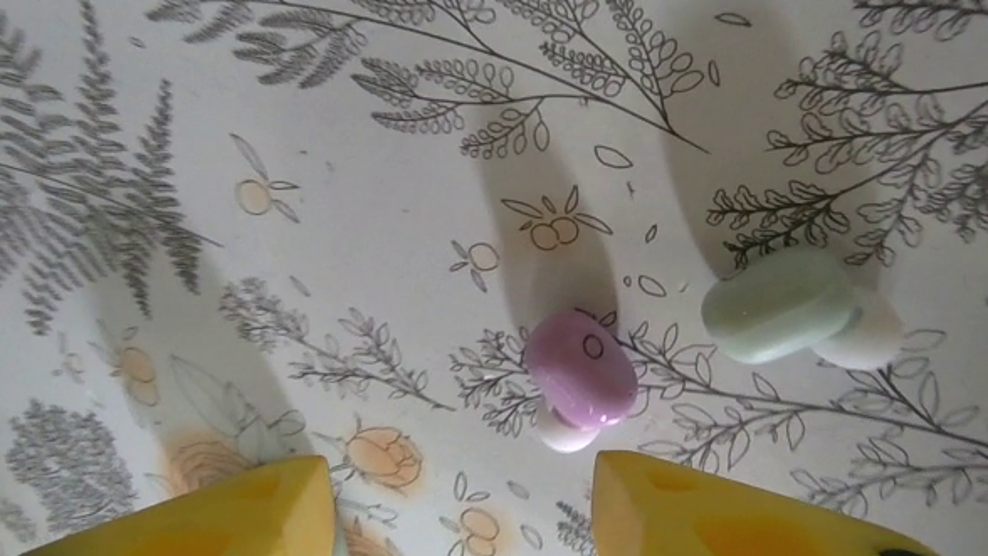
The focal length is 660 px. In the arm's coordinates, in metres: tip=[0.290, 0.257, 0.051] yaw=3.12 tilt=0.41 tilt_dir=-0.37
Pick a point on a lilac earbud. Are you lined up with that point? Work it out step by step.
Lilac earbud: pixel (580, 368)
Going straight down, the gripper lands at: (536, 364)
Error right in the image ≈ 0.011 m
Error up in the image ≈ 0.007 m
Image right, in the arm's axes = (cos(yaw), sin(yaw)) = (cos(3.12), sin(3.12)) = (-1.000, 0.022)
Image up, in the arm's axes = (-sin(yaw), cos(yaw)) = (-0.022, -1.000)
Move = error right · image right + error up · image up = 0.011 · (-1.000, 0.022) + 0.007 · (-0.022, -1.000) = (-0.011, -0.007) m
Target = tip + move = (0.290, 0.257) + (-0.011, -0.007) = (0.279, 0.250) m
Distance to move = √((-0.011)² + (-0.007)²) = 0.013 m
Lined up (within 0.02 m)? 0.013 < 0.02, so yes
